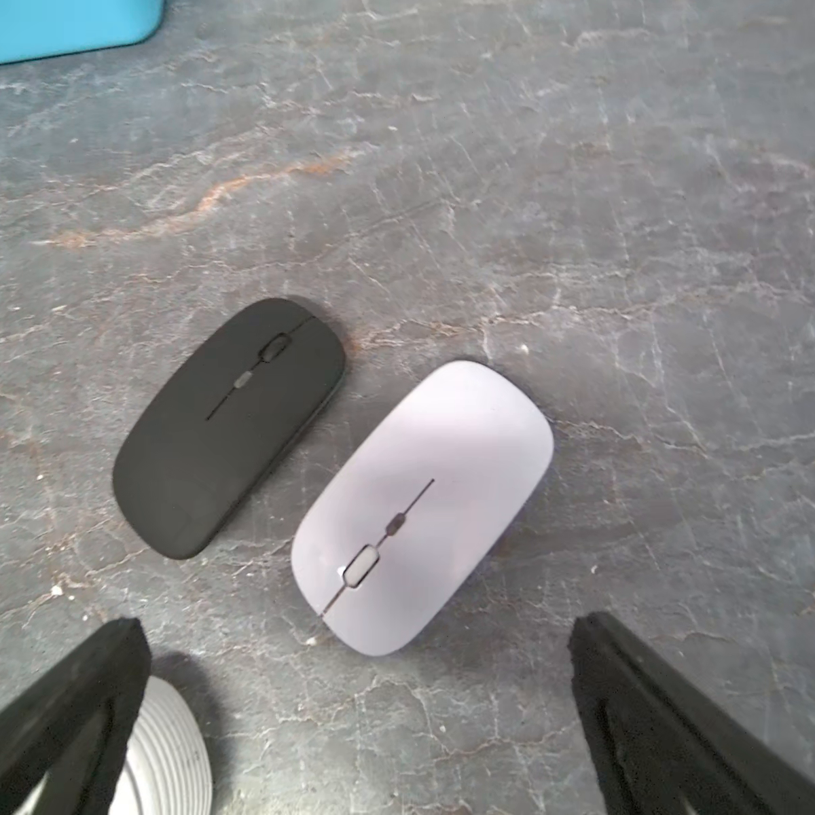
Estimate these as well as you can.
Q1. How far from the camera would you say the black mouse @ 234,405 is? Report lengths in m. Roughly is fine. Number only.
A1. 0.18

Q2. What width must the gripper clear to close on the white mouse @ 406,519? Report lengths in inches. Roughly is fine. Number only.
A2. 2

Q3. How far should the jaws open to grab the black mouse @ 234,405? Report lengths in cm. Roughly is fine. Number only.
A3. 6

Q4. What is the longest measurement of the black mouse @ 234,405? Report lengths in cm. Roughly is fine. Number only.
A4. 11

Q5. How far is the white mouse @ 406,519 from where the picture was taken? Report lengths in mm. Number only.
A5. 161

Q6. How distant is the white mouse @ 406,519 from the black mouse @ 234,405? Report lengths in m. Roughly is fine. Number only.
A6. 0.08

